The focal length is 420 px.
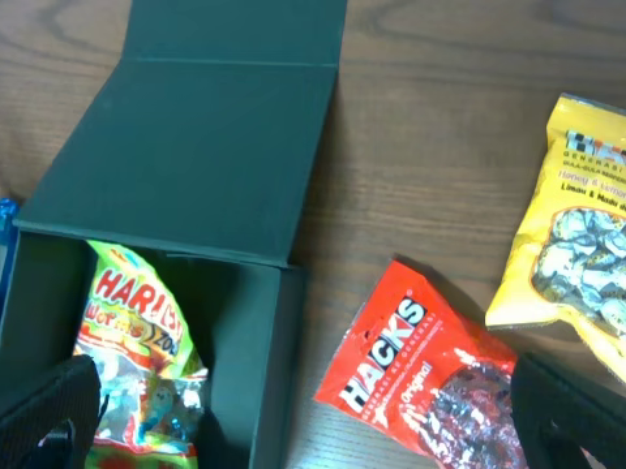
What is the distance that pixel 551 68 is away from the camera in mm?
318

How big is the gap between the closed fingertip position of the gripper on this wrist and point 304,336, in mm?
239

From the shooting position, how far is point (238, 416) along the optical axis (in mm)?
331

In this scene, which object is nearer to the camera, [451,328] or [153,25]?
[451,328]

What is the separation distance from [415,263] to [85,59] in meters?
0.354

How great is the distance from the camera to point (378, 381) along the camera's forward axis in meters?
0.295

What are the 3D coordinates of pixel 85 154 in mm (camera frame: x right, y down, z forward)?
(-178, -63, 322)

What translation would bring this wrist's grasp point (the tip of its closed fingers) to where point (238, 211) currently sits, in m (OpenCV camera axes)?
(-0.048, -0.050, 0.191)

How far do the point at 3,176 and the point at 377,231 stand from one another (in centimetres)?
35.6

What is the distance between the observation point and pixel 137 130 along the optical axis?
0.334 meters

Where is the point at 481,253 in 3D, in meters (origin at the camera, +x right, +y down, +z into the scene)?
(0.123, 0.014, 0.314)

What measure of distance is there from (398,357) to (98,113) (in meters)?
0.307

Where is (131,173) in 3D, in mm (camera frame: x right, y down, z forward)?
(-136, -45, 310)

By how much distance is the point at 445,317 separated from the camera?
0.290 metres

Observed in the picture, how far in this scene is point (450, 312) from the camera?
0.292 m

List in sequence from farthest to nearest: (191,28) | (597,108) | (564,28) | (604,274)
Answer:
(191,28) → (564,28) → (597,108) → (604,274)

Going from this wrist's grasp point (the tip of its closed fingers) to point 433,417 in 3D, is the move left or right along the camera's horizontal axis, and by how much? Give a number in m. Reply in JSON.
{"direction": "right", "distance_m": 0.082}

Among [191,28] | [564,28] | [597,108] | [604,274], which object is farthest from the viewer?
[191,28]

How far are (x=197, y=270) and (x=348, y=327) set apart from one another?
0.132m

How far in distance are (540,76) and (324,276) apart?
222mm

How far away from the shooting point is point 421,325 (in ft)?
0.961

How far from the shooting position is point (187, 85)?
358 mm

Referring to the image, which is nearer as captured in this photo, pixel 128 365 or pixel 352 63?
pixel 128 365

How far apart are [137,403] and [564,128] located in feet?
1.186

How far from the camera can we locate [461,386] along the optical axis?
277 millimetres

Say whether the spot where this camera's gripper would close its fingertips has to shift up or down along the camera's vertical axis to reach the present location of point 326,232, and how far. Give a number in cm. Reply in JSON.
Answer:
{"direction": "up", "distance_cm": 3.6}

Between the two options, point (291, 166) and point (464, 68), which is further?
point (464, 68)
